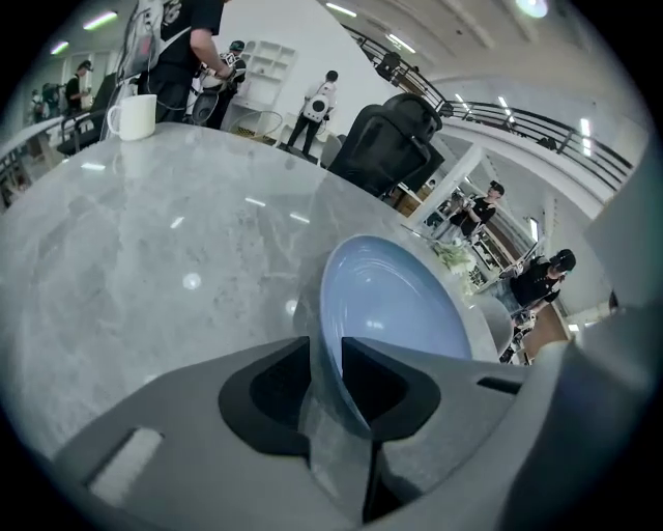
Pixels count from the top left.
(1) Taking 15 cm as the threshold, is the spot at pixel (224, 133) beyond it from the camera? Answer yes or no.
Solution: yes
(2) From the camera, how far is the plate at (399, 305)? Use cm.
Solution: 19.6 cm
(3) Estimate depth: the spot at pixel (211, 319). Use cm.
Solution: 9.3 cm
